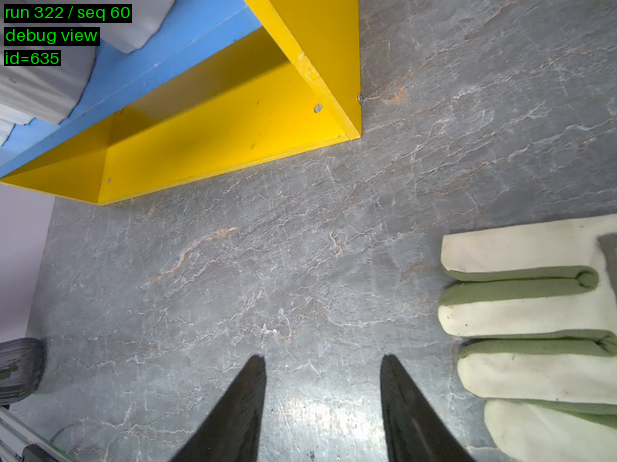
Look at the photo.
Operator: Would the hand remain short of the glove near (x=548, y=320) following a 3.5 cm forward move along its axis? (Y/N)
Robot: Y
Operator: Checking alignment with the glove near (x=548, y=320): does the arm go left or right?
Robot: right
